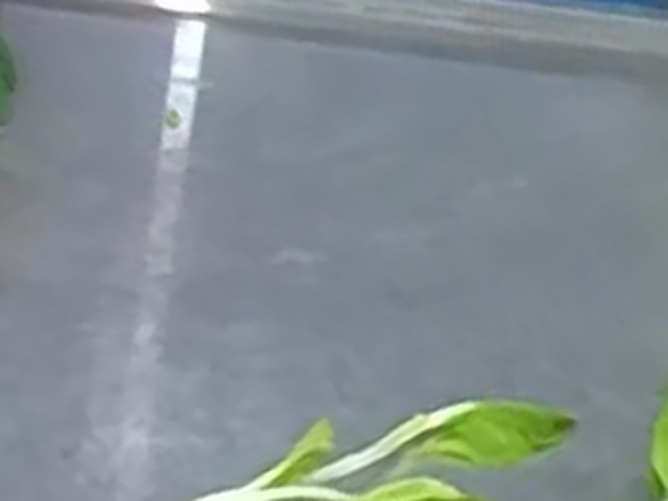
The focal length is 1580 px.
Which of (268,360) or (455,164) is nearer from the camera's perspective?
(268,360)

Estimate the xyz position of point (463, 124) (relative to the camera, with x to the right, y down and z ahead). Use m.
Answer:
(0.084, -0.082, 1.040)

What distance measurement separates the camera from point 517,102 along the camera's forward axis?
107.5 centimetres

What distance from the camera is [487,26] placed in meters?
1.136

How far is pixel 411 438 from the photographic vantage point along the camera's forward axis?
0.804 metres

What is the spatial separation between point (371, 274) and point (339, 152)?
109 millimetres

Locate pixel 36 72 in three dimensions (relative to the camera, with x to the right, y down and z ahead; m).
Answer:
(-0.199, -0.119, 1.043)

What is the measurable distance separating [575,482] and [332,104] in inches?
12.79

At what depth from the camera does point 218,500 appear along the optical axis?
73.2 centimetres

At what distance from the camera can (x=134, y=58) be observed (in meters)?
1.053

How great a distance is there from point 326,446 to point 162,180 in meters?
0.263

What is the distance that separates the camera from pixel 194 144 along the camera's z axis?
3.207 ft

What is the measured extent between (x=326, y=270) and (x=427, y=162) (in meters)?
0.128

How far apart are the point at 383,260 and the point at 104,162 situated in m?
0.181

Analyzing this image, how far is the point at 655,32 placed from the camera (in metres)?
1.154

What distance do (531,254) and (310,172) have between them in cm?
14.0

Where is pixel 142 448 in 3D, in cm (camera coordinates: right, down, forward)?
(-9.5, 9.8, 78.2)

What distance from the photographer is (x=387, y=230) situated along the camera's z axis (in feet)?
3.085

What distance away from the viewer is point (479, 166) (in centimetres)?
100.7
